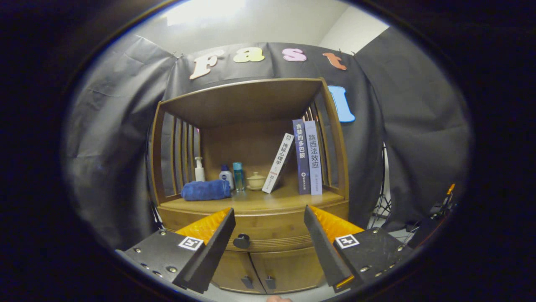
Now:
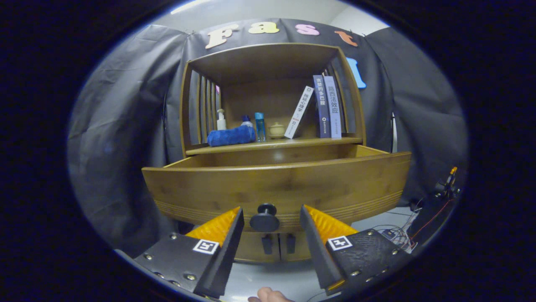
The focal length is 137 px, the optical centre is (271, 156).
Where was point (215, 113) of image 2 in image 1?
[192, 161]
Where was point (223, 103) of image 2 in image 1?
[203, 148]
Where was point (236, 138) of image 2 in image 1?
[210, 195]
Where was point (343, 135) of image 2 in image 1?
[324, 190]
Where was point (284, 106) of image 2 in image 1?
[265, 152]
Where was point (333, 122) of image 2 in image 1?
[313, 178]
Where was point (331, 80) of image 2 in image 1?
[312, 126]
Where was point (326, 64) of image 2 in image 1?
[310, 101]
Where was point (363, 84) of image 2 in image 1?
[352, 117]
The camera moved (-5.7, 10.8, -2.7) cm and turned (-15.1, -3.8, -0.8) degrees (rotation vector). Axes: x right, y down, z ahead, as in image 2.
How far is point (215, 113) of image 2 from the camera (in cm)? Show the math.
Match in image 1: (192, 161)
Lens distortion: too large to triangulate
Estimated depth ≈ 63.2 cm
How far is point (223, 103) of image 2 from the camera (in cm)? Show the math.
Match in image 1: (203, 148)
Lens distortion: too large to triangulate
Estimated depth ≈ 71.9 cm
